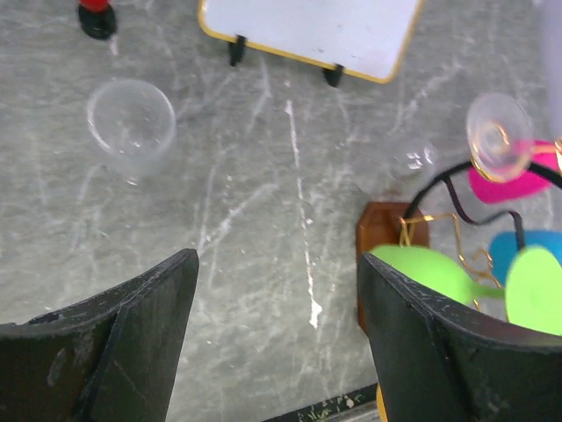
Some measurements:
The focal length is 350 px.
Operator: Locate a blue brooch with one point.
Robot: No blue brooch in view.
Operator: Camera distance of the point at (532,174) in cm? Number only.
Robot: 42.0
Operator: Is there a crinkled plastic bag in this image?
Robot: No.
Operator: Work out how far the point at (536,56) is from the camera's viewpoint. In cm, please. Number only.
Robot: 71.6
